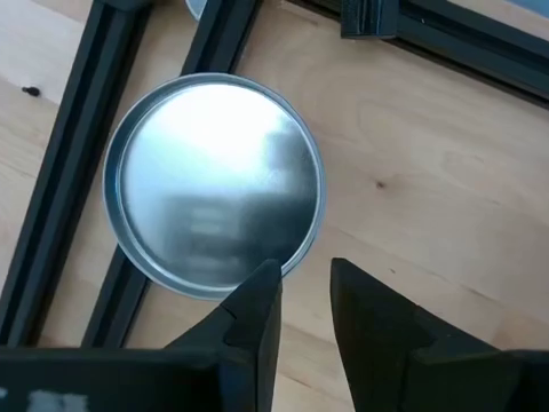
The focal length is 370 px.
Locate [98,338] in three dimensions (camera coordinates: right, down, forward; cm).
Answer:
(-10.4, 7.8, 21.5)

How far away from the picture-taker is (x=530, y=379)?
1.39 inches

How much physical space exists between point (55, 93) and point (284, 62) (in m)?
0.132

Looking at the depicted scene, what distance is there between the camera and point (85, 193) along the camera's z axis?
21.3 cm

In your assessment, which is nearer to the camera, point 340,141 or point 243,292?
point 243,292

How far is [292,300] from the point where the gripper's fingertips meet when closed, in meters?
0.109

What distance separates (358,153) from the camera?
7.82 inches

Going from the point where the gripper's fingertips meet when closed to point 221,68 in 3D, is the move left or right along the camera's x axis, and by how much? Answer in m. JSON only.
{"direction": "left", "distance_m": 0.035}

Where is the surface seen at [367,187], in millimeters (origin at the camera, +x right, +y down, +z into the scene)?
(50, -10, 201)

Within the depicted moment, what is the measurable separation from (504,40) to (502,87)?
0.025 meters

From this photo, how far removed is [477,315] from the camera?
20.4 cm

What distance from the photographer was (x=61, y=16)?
20.3cm

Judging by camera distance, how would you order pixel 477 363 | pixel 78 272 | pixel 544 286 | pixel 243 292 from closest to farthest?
pixel 477 363
pixel 243 292
pixel 544 286
pixel 78 272

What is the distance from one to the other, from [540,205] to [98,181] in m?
0.243

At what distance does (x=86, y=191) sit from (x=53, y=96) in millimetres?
58

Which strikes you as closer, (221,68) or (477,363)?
(477,363)

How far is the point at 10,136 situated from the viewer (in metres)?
0.215

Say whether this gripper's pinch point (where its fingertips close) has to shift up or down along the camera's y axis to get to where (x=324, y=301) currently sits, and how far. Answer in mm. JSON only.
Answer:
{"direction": "down", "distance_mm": 34}

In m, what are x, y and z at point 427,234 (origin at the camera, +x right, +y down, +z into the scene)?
(0.082, 0.015, 0.200)

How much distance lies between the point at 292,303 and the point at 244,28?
0.149 m

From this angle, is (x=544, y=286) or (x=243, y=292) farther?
(x=544, y=286)

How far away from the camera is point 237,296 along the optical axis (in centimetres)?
7.8

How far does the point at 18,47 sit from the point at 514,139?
0.903ft

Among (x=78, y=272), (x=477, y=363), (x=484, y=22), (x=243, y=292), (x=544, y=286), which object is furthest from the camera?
(x=78, y=272)

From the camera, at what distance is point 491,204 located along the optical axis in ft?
0.640

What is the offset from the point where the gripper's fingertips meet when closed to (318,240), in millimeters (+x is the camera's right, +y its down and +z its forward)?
(16, -1, 98)

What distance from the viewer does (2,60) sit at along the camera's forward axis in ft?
0.689
